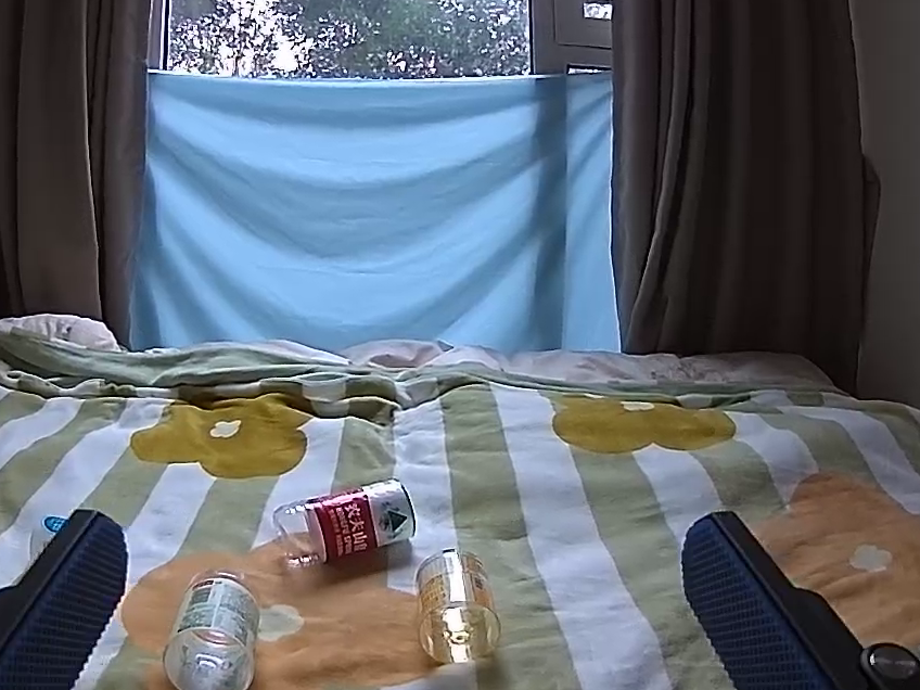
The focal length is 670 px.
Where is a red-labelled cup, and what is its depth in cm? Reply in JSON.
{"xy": [353, 523], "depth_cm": 55.8}
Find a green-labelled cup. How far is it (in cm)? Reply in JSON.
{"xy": [212, 637], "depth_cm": 37.0}
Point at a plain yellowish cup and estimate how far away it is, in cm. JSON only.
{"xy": [454, 607], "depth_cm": 44.8}
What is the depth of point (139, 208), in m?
1.276
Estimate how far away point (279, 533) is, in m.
0.590
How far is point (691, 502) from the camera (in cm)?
60.1
